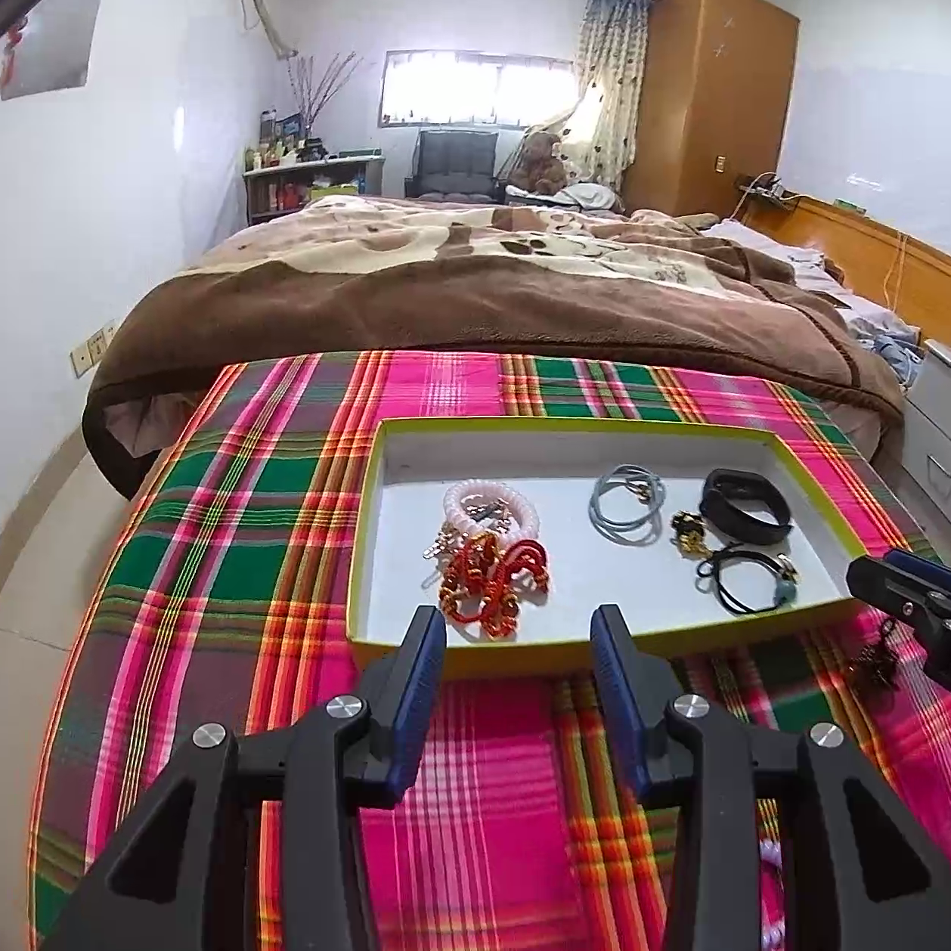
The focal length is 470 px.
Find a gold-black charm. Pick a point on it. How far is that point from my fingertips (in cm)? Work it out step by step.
Where the fingertips would meet: at (521, 618), depth ≈ 13.1 cm
Gold-black charm: at (690, 536), depth ≈ 24.8 cm
Forward = object depth - fingertip depth = 24.8 - 13.1 = 11.7 cm
Right of the fingertips ≈ 9.5 cm
Down from the fingertips ≈ -1.3 cm
Distance = sqrt(forward^2 + right^2 + down^2) = sqrt(11.7^2 + 9.5^2 + (-1.3)^2) = 15.1 cm
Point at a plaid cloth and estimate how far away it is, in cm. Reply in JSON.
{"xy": [240, 542], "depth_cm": 22.1}
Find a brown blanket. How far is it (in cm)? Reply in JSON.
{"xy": [490, 286], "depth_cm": 72.9}
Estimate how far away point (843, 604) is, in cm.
19.6
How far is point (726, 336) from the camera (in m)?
0.746
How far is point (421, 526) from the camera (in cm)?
24.6
